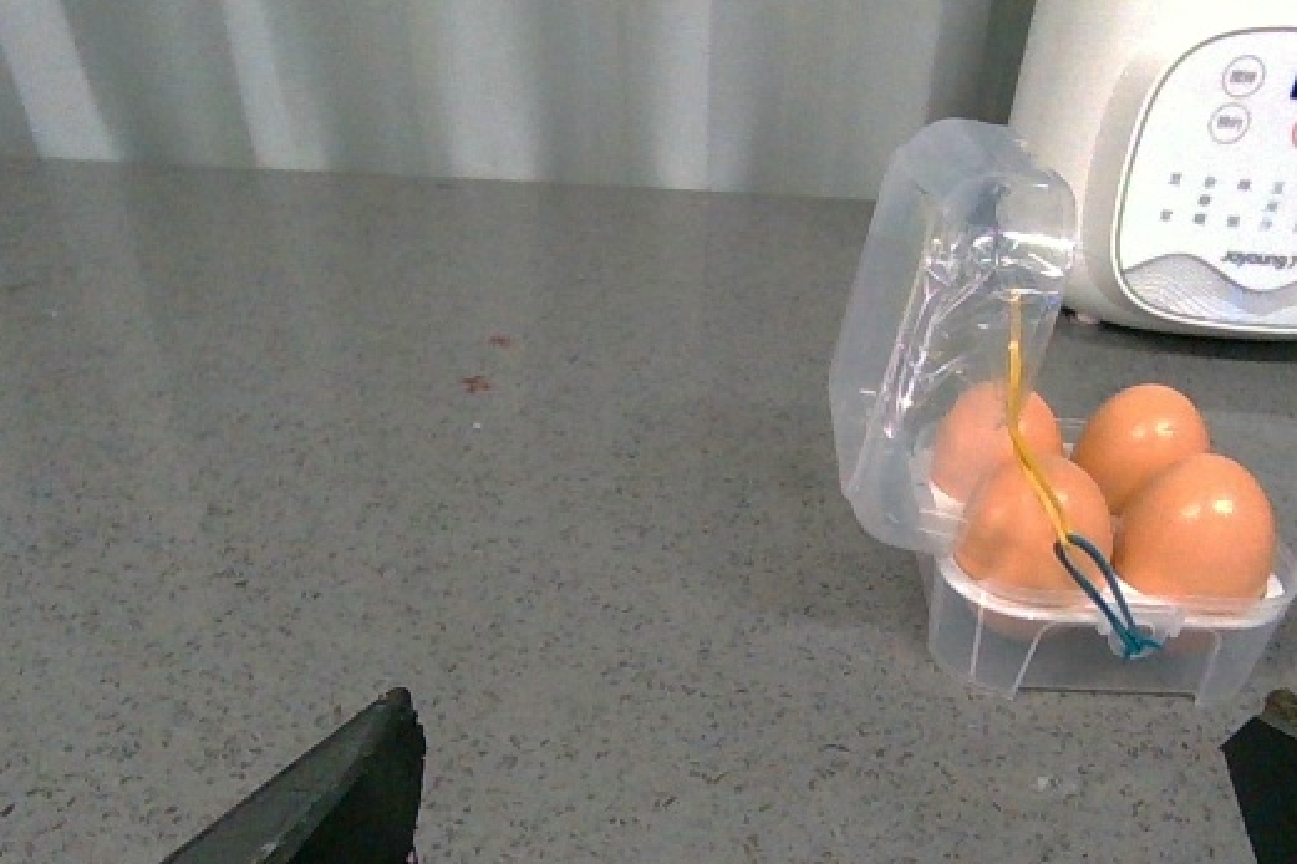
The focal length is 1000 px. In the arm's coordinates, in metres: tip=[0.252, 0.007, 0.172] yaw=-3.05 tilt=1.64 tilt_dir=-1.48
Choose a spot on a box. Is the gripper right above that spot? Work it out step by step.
Box: pixel (1041, 641)
Going straight down, the gripper lands: below the image
Error right in the image ≈ 0.074 m
Error up in the image ≈ 0.137 m
Image right, in the arm's axes = (cos(yaw), sin(yaw)) = (cos(-3.05), sin(-3.05)) = (-0.996, -0.091)
Image up, in the arm's axes = (-sin(yaw), cos(yaw)) = (0.091, -0.996)
Move = error right * image right + error up * image up = 0.074 * (-0.996, -0.091) + 0.137 * (0.091, -0.996) = (-0.061, -0.143) m
Goal = tip + move = (0.252, 0.007) + (-0.061, -0.143) = (0.191, -0.136) m
Length of the move = sqrt((-0.061)^2 + (-0.143)^2) = 0.155 m
Lined up (within 0.02 m)? 0.155 >= 0.02, so no
